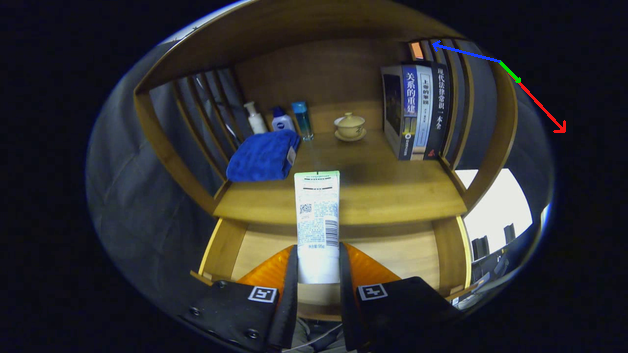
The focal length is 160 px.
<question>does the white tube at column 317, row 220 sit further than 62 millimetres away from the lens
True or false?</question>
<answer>true</answer>
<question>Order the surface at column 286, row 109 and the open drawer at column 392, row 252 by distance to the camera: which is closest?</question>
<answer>open drawer at column 392, row 252</answer>
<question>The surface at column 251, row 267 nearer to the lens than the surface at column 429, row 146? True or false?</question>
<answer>false</answer>
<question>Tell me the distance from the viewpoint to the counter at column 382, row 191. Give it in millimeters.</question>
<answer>294</answer>
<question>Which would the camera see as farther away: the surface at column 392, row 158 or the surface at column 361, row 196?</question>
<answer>surface at column 392, row 158</answer>
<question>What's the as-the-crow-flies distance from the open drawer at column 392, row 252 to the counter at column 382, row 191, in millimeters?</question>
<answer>169</answer>
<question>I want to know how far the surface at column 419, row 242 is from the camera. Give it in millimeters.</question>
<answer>304</answer>
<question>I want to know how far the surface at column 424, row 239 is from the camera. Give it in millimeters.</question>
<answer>305</answer>
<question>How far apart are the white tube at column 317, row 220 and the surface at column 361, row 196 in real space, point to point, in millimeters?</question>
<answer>171</answer>
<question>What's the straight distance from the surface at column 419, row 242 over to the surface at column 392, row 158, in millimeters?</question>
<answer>249</answer>
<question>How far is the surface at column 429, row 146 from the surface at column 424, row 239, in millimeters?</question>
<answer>255</answer>
